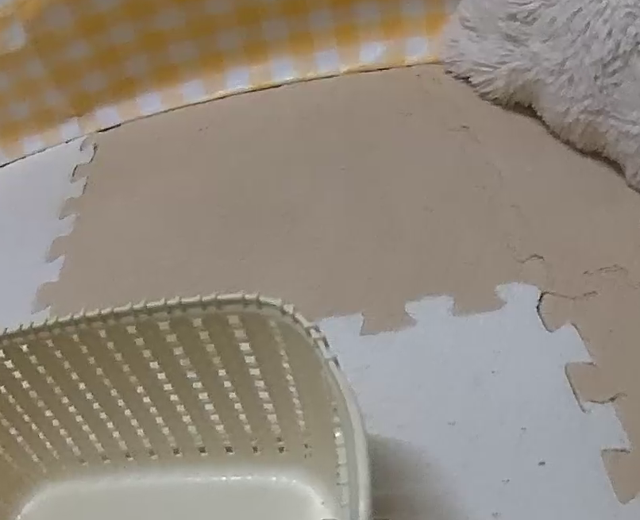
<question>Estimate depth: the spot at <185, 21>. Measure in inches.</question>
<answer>Roughly 17.5 in</answer>
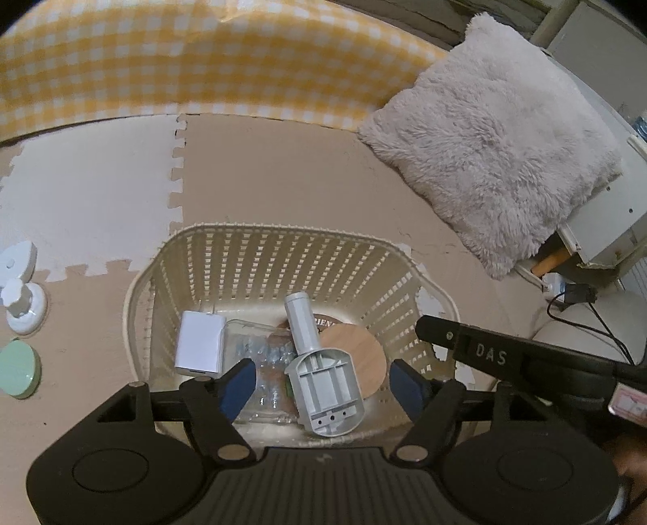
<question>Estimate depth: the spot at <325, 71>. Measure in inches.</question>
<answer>Roughly 14.9 in</answer>
